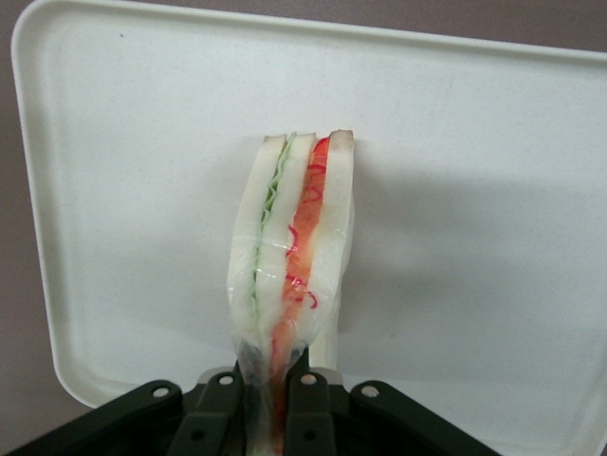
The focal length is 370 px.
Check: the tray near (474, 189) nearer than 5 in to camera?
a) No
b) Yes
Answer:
a) No
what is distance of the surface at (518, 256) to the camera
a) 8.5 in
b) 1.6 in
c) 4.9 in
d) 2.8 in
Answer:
a) 8.5 in
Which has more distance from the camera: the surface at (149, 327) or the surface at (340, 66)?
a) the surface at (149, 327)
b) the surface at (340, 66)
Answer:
a) the surface at (149, 327)
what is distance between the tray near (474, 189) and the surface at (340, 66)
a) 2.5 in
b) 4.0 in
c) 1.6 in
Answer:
b) 4.0 in
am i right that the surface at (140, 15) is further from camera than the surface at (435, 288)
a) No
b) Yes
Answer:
a) No
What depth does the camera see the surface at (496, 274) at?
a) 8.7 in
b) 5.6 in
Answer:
a) 8.7 in
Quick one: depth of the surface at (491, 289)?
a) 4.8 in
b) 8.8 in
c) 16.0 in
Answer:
b) 8.8 in
